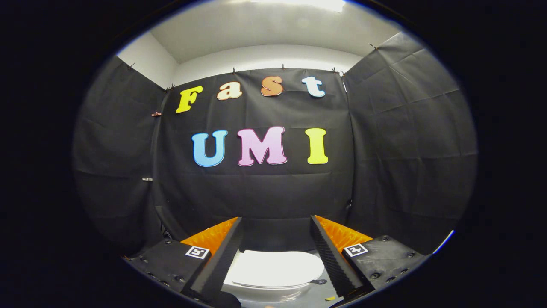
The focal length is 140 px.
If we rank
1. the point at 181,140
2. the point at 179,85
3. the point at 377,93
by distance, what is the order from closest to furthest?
the point at 377,93
the point at 181,140
the point at 179,85

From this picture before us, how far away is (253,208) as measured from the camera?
3.009 feet

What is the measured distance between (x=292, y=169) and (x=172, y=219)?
1.189m

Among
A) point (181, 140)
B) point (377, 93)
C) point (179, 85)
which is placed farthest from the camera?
point (179, 85)

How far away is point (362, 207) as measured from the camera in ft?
2.850

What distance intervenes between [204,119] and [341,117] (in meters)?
1.143

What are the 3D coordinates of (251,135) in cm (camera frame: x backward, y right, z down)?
(-99.9, -19.4, -20.2)

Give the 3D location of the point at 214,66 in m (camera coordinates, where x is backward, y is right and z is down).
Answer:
(-1.177, -0.751, -1.284)

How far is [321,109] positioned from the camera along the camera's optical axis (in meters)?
1.046

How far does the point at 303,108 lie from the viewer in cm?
104.4

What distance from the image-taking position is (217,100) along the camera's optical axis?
1.061 m

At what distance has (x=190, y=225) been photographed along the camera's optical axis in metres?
0.887

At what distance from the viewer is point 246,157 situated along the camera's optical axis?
973 mm

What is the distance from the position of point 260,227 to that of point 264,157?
58.1cm

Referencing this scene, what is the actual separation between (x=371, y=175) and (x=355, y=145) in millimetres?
304

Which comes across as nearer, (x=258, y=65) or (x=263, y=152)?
(x=263, y=152)

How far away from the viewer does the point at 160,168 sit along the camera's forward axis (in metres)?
0.943

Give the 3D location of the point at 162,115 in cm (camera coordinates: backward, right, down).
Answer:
(-104.6, -124.2, -55.0)

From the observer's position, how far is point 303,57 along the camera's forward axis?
117.3cm

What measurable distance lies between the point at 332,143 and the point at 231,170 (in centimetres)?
78.0

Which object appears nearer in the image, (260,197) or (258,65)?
(260,197)

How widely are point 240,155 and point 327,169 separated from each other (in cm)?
63.8
